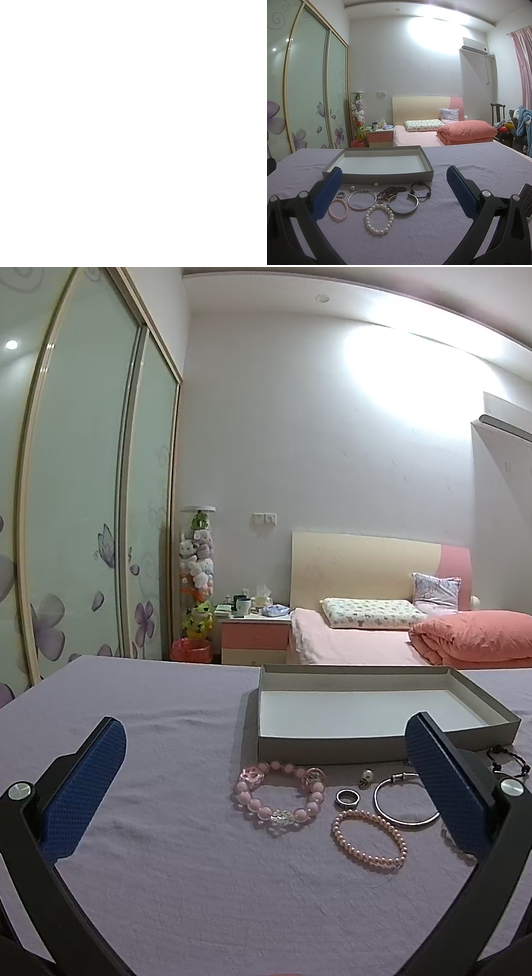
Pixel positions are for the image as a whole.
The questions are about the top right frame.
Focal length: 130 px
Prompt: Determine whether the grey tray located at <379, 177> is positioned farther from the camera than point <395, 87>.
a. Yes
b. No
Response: b

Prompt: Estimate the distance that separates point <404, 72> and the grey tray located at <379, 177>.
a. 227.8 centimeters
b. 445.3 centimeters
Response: a

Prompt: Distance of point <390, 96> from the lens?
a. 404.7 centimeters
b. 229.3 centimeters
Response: b

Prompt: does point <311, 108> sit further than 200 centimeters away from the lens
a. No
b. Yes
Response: a

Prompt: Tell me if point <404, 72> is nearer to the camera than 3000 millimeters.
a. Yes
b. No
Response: a

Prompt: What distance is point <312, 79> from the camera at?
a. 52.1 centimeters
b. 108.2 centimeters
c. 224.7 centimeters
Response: b

